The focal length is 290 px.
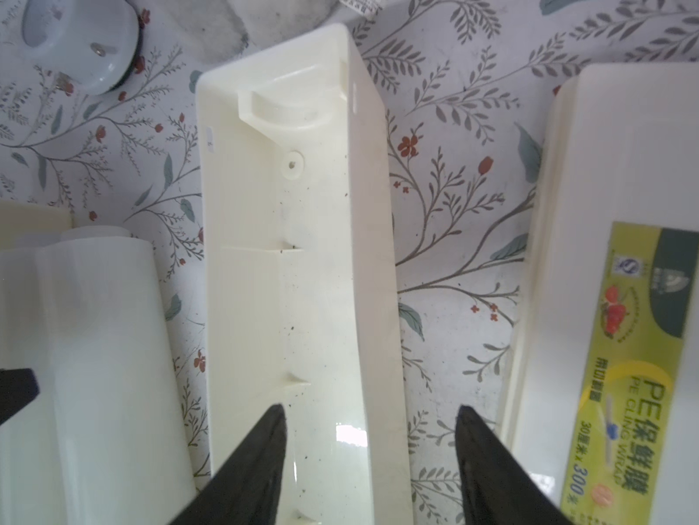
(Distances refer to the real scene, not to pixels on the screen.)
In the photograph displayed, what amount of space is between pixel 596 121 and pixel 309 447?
0.767 ft

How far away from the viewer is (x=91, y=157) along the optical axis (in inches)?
12.05

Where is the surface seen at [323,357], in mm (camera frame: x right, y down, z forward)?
(-16, 59, 200)

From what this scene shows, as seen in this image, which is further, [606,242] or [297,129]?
[297,129]

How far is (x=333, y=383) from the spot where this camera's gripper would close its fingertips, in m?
0.11

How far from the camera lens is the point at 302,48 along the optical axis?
5.58 inches

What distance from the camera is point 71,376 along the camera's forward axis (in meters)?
0.21

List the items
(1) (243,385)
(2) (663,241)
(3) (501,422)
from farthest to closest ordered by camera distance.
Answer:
(1) (243,385)
(3) (501,422)
(2) (663,241)

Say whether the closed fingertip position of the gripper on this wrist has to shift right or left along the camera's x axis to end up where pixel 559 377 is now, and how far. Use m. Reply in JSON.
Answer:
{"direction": "right", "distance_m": 0.083}

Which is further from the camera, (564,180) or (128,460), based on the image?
(128,460)

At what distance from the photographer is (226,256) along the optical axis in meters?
0.17

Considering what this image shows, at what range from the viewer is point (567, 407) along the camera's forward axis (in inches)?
4.72

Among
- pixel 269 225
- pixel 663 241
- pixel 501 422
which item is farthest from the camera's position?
pixel 269 225

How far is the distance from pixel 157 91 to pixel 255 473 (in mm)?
310

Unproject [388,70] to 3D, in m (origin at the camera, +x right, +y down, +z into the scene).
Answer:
(0.026, -0.116, 0.187)

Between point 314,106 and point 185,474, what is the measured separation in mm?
270

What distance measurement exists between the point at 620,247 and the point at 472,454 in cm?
10.1

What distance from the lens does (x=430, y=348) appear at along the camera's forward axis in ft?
0.57

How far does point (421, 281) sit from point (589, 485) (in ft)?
0.36

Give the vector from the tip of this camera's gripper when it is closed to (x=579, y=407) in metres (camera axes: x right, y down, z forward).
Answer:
(0.090, 0.008, 0.023)

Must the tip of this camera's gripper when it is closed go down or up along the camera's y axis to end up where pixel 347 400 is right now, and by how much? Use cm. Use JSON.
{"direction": "down", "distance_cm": 3.5}

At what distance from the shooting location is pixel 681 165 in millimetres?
106

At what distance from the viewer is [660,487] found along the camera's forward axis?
10.8 cm

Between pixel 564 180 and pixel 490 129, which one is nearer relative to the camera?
pixel 564 180

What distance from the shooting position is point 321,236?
202 mm

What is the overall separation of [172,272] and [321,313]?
0.14m

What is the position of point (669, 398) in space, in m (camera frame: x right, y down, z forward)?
(0.125, 0.050, 0.106)
